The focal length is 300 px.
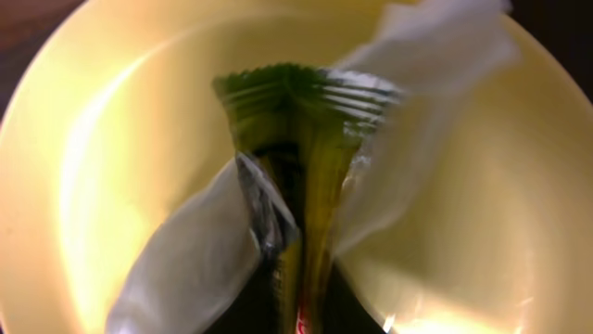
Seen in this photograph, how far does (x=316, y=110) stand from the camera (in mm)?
90

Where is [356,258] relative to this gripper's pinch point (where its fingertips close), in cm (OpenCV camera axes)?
(2.1, -0.4, 0.4)

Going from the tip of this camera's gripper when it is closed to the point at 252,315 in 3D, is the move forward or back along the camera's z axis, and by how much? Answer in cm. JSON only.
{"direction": "back", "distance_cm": 3.7}

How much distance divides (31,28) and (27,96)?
44 mm

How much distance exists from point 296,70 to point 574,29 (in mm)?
74

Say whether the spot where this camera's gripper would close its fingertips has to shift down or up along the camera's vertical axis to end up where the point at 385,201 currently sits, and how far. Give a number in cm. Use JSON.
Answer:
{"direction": "up", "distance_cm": 2.3}

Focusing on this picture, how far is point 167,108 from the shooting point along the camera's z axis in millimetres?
103

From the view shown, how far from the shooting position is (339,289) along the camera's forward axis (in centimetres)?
6.8

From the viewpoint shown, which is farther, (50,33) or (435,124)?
(50,33)

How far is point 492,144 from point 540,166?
13mm

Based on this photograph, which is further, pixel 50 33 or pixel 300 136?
pixel 50 33

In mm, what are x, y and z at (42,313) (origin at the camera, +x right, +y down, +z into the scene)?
(-90, 53, 106)

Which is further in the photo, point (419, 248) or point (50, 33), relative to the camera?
point (50, 33)

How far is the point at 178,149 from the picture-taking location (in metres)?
0.106

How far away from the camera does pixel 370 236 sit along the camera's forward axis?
98 millimetres

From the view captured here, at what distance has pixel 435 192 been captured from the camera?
0.093 meters

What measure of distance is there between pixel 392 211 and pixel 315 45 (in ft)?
0.187

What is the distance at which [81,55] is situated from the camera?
0.307ft

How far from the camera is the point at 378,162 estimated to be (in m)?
0.093

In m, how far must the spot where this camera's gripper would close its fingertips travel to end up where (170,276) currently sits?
0.045

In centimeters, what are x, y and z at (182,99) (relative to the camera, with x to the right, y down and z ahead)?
(-3.8, -2.2, 10.2)

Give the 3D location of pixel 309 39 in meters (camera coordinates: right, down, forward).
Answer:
(0.005, -0.039, 0.092)

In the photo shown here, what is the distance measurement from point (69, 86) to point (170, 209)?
52 mm

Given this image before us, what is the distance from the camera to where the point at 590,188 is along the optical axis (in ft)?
0.255

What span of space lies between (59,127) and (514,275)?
15.2 centimetres
